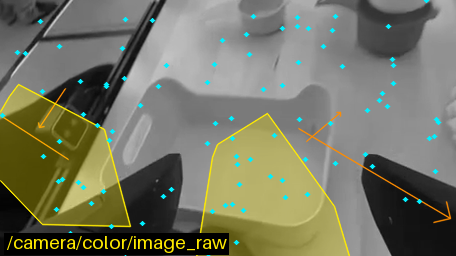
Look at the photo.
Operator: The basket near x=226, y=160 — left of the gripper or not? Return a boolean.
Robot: true
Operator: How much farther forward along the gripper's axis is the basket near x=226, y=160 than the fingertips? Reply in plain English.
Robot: 219 millimeters ahead.
